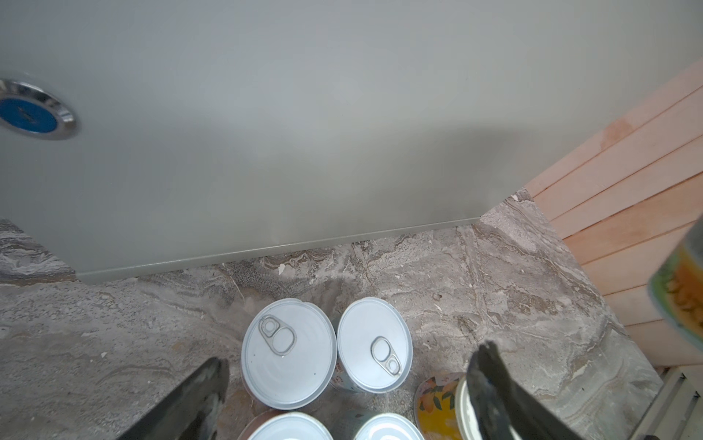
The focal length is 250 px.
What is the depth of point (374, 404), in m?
0.255
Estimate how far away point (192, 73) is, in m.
0.110
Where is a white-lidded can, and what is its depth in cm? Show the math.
Location: (289, 344)
Edges: (242, 342), (334, 365)
Size in the image = √((334 − 242)² + (365 − 342)²) = 95 px
Actual size ≈ 7.4 cm
Distance = focal length × actual size ÷ size in the image = 250 × 7.4 ÷ 95 = 19.5 cm
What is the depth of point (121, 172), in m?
0.139
